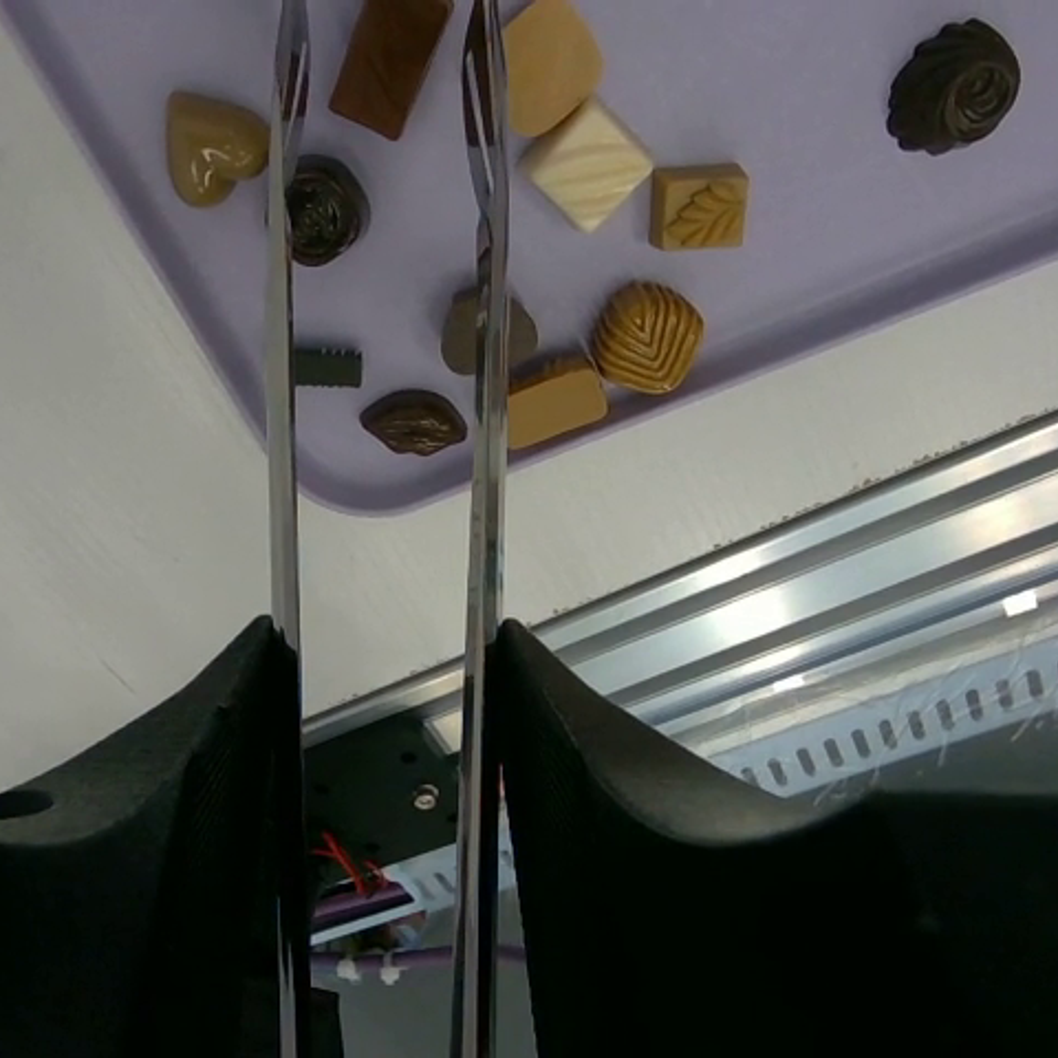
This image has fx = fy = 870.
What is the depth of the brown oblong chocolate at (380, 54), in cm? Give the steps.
True size: about 2.0 cm
Edges: (350, 42), (425, 72)
Apparent size = sqrt((425 - 350)^2 + (72 - 42)^2) = 81 px
Distance from the camera = focal length * true size / apparent size = 870 * 2.0 / 81 = 21.5 cm
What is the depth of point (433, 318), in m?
0.256
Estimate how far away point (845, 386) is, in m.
0.267
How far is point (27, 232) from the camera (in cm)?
24.8
